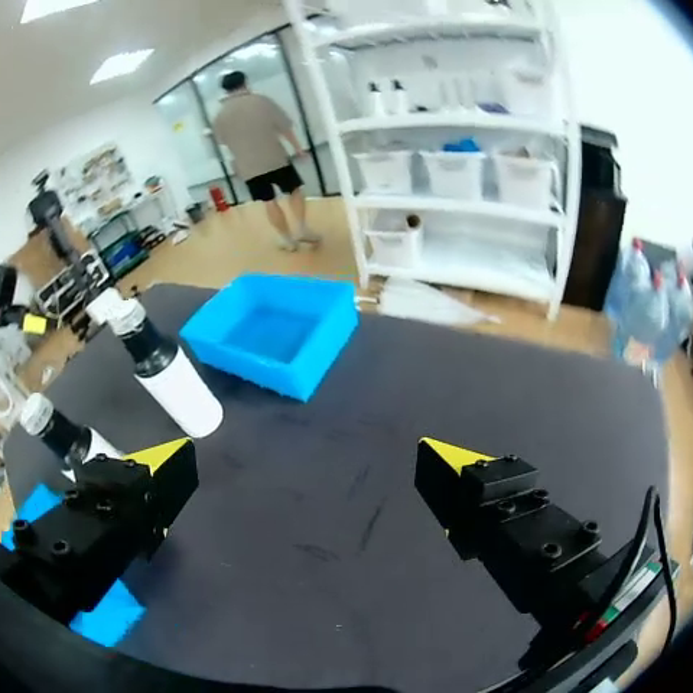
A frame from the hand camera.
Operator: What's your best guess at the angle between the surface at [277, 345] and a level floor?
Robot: 1°.
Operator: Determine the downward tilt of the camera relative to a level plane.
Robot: 44°.
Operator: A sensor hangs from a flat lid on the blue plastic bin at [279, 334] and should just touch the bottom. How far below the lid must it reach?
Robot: 69 millimeters.
